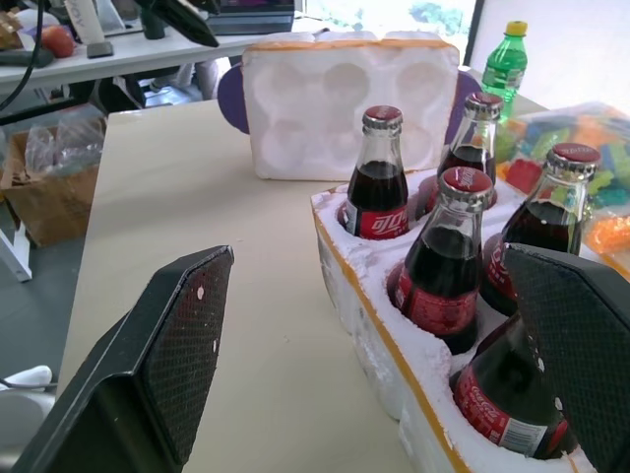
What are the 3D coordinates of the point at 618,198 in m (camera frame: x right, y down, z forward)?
(0.344, -0.042, 0.428)

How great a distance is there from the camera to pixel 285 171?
529mm

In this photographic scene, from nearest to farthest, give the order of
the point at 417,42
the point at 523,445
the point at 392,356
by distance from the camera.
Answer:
the point at 523,445, the point at 392,356, the point at 417,42

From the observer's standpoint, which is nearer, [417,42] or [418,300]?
[418,300]

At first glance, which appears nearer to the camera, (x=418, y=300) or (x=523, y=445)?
(x=523, y=445)

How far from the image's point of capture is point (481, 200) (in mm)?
200

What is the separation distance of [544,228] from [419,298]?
3.43 inches

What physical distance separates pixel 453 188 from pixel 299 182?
37.4 centimetres

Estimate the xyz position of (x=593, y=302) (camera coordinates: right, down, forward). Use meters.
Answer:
(0.050, 0.012, 0.068)

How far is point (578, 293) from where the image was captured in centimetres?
7.2

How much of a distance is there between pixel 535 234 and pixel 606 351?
0.639ft

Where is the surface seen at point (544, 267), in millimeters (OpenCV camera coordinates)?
(51, 7, 83)

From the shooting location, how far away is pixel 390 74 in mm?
447

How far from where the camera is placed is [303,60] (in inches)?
17.17

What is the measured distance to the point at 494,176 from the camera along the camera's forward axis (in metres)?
0.333

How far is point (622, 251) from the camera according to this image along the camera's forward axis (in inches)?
15.84

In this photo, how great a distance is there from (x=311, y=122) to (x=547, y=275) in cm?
43.7

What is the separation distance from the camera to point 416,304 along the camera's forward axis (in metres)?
0.241

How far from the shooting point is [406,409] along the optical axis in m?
0.235

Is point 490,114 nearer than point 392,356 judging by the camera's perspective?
No

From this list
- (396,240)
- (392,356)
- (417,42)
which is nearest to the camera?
(392,356)

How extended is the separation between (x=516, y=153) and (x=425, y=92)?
0.155 m

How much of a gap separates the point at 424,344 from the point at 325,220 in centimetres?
13.0
